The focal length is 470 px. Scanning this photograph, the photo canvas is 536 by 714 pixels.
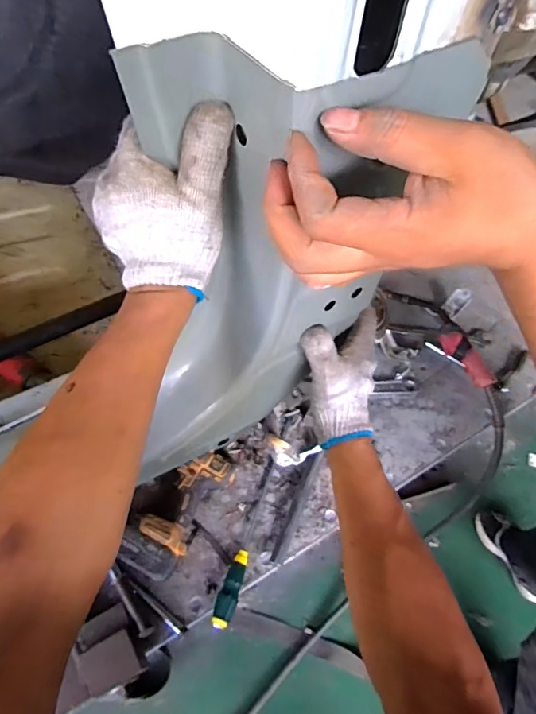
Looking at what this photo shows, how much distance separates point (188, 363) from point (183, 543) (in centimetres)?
51.2

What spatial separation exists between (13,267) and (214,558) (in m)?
0.615

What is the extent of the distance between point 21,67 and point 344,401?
755 millimetres

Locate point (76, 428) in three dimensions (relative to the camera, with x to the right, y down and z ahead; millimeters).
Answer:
(-118, 44, 288)

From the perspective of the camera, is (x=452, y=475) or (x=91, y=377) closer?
(x=91, y=377)

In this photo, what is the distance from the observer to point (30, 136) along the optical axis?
0.827 m

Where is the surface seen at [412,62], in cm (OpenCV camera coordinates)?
(7.8, -15.9, 25.2)

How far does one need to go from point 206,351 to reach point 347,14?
0.954 feet

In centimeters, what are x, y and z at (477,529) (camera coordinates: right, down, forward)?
(64.3, 53.1, 143.4)

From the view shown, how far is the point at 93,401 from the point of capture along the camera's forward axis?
297mm

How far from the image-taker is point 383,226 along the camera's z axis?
0.231 meters

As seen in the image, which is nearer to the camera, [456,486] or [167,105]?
[167,105]

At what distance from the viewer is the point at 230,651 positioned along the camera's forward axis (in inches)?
49.65

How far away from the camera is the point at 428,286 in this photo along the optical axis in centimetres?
125.6

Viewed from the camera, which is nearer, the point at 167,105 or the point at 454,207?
the point at 454,207

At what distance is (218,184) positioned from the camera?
308 millimetres

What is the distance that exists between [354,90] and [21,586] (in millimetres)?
310

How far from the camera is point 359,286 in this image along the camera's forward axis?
1.386ft

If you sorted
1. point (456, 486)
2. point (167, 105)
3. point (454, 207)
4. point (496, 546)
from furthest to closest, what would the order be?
point (456, 486)
point (496, 546)
point (167, 105)
point (454, 207)

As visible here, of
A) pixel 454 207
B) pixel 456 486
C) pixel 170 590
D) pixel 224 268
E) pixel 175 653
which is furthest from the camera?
pixel 456 486

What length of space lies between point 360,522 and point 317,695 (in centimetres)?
106.6

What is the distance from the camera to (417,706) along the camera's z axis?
1.119 feet

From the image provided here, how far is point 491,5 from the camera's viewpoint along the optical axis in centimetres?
25.9
